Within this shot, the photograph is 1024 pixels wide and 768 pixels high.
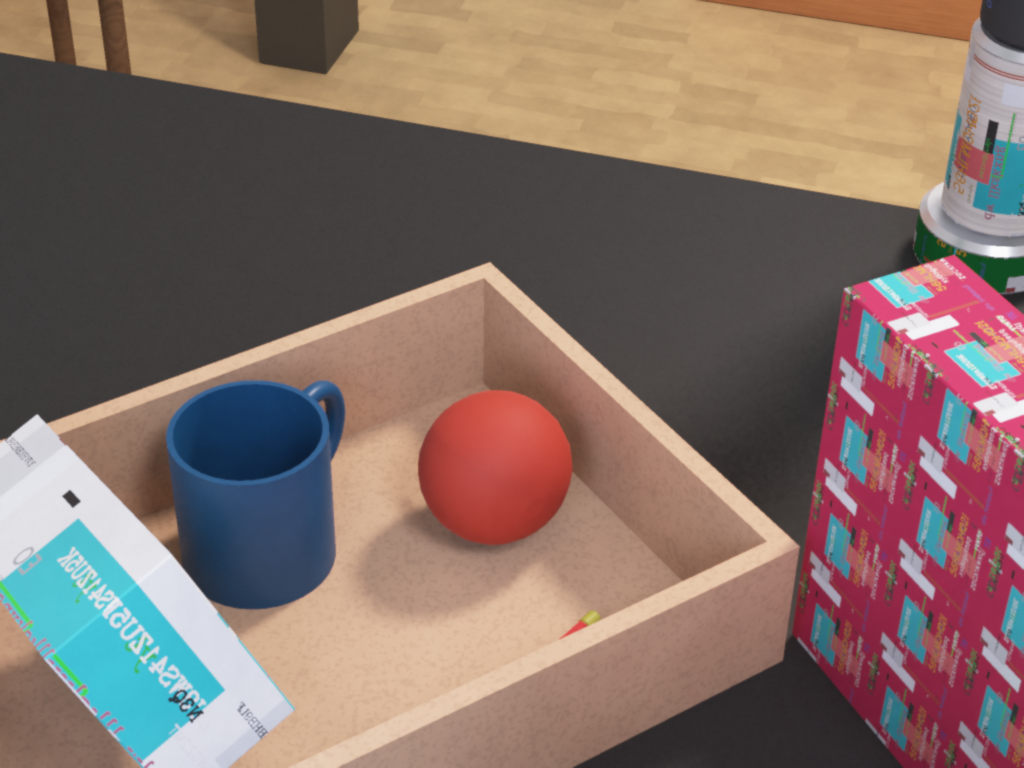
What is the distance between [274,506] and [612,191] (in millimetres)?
417

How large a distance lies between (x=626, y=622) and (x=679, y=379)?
0.275 metres

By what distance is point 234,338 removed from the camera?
1118 millimetres

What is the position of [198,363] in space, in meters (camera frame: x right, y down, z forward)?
(-0.176, -0.012, 1.100)

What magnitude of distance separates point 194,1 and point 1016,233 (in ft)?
6.629

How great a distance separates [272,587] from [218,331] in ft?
0.754

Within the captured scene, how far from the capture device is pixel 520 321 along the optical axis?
1021 mm

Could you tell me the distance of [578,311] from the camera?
1.143 m

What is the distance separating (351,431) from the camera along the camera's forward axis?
104.7 centimetres

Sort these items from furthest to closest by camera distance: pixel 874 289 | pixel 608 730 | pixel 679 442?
1. pixel 679 442
2. pixel 608 730
3. pixel 874 289

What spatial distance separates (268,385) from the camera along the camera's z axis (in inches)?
37.51

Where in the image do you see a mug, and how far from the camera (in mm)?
(259, 519), 910 mm

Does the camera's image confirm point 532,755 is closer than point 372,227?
Yes

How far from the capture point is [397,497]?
101.1cm

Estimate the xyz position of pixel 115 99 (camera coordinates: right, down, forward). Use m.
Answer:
(-0.268, -0.192, 1.320)

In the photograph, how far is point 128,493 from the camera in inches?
38.65

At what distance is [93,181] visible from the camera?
4.075 ft

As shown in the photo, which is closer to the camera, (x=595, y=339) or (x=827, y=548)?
(x=827, y=548)
